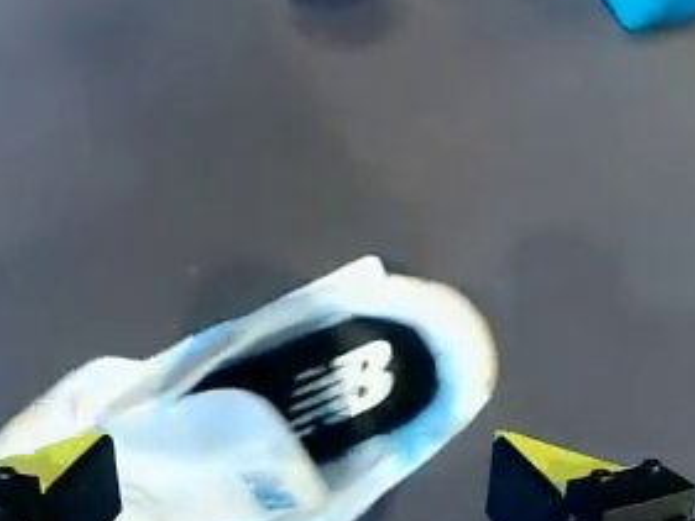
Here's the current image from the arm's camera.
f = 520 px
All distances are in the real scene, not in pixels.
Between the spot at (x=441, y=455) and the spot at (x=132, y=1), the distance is 33.9 centimeters.
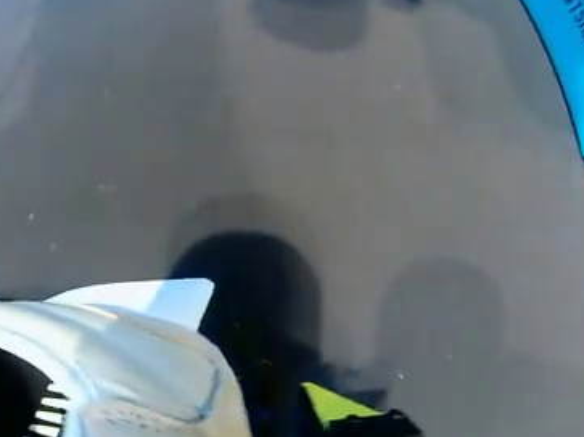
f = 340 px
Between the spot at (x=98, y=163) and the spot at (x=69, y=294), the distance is 6.5 centimeters.
